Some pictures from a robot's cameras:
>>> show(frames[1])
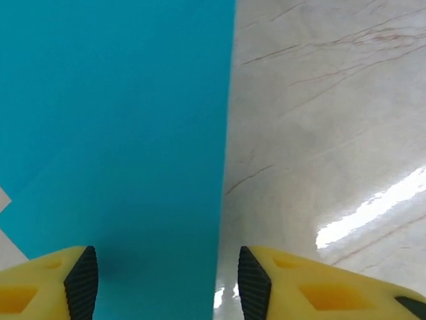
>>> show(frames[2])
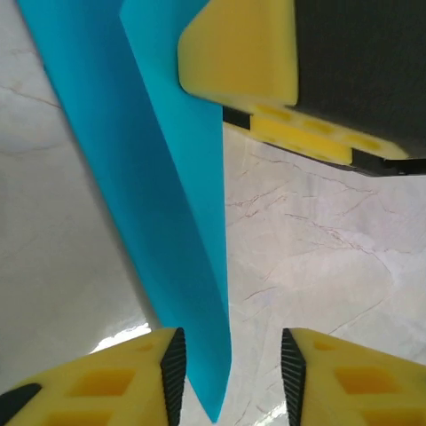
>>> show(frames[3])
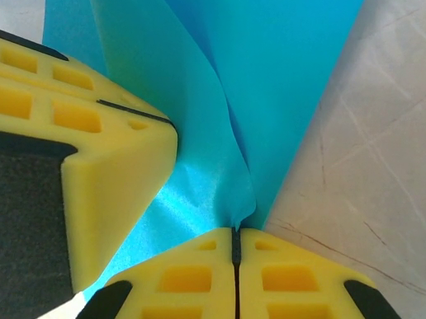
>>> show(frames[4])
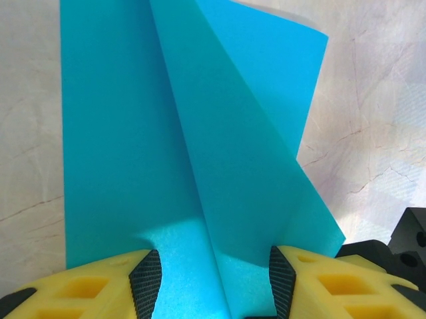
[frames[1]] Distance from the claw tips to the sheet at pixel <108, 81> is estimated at 6 centimeters.
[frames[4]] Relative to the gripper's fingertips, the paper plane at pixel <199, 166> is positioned 0 centimeters to the left, 3 centimeters up and 1 centimeter forward.
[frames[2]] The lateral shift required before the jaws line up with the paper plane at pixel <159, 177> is 2 centimeters to the left.
